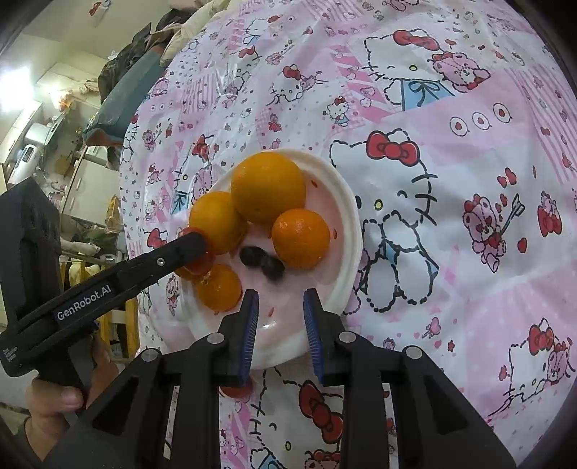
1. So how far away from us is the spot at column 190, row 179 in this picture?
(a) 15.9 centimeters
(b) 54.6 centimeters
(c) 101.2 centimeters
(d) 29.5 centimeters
d
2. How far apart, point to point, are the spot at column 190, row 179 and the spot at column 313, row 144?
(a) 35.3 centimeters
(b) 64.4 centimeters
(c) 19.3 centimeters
c
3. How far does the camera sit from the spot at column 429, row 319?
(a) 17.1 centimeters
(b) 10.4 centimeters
b
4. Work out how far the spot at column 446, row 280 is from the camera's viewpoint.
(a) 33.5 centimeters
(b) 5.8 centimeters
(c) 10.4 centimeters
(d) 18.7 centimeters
c
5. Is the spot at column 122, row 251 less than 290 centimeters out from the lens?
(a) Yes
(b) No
a
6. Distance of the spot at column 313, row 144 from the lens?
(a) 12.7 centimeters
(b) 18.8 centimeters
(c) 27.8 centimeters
b
